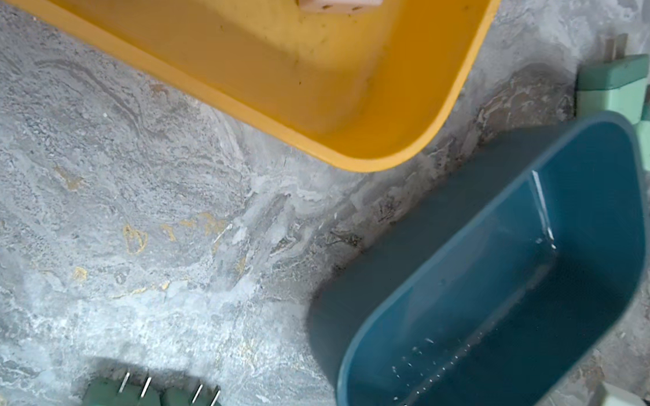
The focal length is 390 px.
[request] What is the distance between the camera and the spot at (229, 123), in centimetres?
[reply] 21.4 cm
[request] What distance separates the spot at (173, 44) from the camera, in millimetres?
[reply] 193 mm
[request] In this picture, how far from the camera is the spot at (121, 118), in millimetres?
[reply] 188 mm
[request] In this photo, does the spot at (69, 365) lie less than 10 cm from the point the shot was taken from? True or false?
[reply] false
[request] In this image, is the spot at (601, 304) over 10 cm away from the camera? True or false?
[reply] true
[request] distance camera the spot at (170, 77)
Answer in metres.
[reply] 0.138 m
